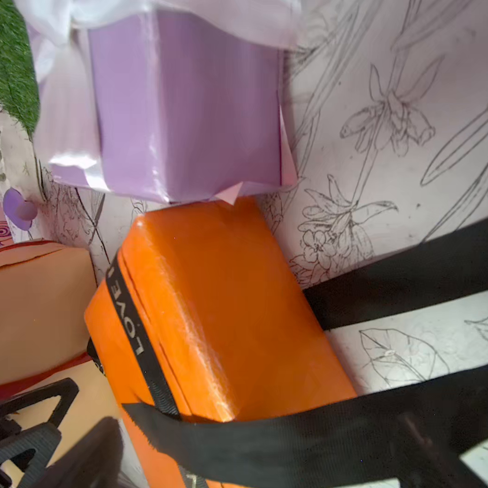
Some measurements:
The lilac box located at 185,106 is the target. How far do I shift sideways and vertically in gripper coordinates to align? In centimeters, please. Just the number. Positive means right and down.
(-2.9, -8.2)
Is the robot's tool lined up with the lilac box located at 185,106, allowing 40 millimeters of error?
no
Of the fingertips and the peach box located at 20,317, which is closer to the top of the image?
the peach box located at 20,317
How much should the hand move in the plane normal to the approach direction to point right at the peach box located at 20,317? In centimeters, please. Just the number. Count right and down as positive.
(-26.1, 12.2)
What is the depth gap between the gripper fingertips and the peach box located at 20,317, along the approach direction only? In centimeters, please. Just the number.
21.7
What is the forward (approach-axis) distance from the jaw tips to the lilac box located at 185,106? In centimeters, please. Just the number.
7.3
